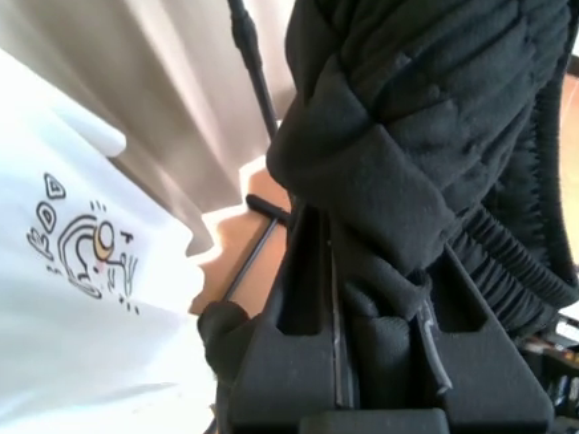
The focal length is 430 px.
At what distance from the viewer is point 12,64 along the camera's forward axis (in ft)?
1.757

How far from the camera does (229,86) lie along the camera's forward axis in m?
1.074

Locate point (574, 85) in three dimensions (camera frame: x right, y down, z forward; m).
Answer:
(1.048, -0.486, 1.490)

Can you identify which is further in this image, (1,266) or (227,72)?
(227,72)

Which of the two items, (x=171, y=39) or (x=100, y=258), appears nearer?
(x=100, y=258)

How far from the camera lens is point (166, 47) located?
2.724ft

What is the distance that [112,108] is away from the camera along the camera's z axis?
847mm

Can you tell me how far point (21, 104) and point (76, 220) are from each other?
0.148 m

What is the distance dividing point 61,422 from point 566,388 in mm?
941

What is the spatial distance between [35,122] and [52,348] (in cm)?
29.9

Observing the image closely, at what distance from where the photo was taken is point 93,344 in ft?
1.450

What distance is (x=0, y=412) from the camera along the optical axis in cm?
30.4

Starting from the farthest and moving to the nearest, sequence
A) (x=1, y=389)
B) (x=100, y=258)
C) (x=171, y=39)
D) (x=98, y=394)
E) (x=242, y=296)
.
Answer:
(x=242, y=296), (x=171, y=39), (x=100, y=258), (x=98, y=394), (x=1, y=389)

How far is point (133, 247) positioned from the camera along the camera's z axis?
0.705m

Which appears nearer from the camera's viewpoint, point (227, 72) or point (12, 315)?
point (12, 315)

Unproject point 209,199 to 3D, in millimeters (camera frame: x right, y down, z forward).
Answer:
(-239, -52, 1336)

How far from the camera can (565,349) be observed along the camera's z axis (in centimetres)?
92.5

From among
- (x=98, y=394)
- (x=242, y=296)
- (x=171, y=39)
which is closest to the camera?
(x=98, y=394)

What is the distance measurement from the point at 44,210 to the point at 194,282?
19.85 inches

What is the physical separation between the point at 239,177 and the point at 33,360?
3.495ft

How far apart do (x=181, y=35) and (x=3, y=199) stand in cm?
53.5

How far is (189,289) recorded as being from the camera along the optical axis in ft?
3.086

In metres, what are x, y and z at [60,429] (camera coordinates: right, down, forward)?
(-0.175, 0.164, 0.344)
